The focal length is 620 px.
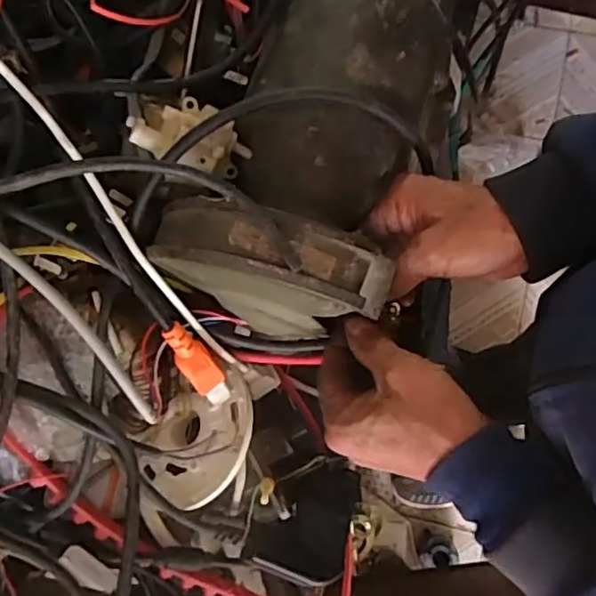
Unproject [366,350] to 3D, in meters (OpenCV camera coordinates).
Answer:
(0.043, 0.033, 0.390)

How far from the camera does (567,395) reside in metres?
0.299

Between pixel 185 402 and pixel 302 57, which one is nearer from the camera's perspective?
pixel 302 57

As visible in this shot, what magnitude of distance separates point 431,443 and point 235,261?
14.9cm

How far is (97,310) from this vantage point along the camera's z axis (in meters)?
0.398

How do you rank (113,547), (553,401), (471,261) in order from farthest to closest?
(113,547) → (471,261) → (553,401)

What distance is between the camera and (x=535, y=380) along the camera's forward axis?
32.7 cm

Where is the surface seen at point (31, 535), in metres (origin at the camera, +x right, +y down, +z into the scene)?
(-0.173, 0.155, 0.403)

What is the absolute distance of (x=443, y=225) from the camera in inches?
14.60

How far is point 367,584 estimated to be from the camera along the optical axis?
3.822ft

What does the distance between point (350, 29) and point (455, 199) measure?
0.425 ft

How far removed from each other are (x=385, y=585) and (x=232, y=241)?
3.218 feet

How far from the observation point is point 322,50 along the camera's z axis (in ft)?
1.284

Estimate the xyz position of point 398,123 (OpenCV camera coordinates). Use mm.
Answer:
(64, -111, 396)

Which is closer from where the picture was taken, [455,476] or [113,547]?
[455,476]

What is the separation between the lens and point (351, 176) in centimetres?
39.1

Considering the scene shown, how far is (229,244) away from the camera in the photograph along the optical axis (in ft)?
1.127

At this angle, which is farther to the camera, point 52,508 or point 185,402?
point 185,402

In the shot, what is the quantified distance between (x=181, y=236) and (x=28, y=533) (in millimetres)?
221

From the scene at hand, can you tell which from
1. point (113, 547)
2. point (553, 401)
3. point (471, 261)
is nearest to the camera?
point (553, 401)

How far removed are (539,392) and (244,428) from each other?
0.197 m

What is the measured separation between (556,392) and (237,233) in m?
0.184

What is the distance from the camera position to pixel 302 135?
382 mm
